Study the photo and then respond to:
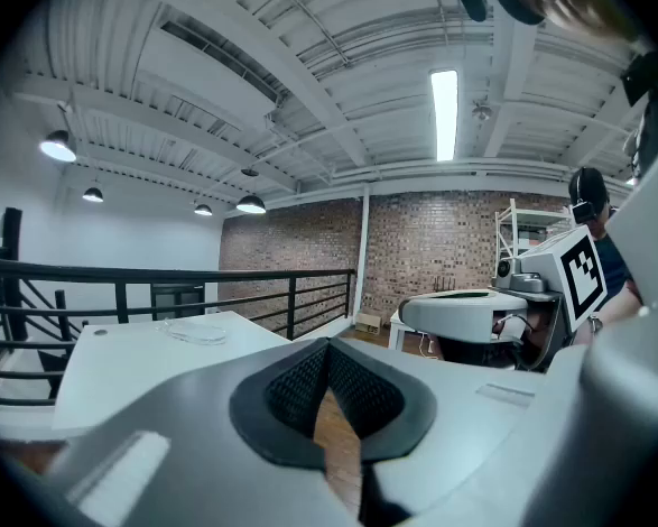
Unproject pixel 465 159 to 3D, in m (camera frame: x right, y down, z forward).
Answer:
(1.937, -1.445, 1.752)

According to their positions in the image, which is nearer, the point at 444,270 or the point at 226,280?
the point at 226,280

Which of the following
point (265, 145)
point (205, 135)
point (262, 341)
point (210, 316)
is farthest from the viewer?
point (265, 145)

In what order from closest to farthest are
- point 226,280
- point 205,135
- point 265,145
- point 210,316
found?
1. point 210,316
2. point 226,280
3. point 205,135
4. point 265,145

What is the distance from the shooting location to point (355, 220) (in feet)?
10.399

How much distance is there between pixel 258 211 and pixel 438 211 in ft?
10.304

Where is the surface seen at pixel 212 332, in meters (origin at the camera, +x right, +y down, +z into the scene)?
(-0.531, 0.321, 0.660)

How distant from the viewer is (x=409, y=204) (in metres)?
2.629

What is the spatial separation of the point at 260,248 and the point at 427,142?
15.088ft

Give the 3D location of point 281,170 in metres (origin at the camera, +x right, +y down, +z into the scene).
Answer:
(-1.066, -2.082, 3.438)

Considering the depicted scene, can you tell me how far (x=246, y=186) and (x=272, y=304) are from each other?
348.3 cm

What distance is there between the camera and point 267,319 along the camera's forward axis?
4.466 metres

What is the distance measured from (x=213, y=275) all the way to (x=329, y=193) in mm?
2955

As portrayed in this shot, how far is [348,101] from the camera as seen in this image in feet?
5.061

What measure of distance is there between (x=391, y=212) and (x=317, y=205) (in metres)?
1.647

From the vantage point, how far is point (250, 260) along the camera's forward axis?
4910 millimetres

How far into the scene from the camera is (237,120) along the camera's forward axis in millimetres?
1533

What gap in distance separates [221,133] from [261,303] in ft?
13.510

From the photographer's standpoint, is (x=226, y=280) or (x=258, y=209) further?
(x=258, y=209)

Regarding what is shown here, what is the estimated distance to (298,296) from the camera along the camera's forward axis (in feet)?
12.617

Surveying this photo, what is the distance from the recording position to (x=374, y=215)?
9.686 ft

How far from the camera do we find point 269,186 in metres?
4.396
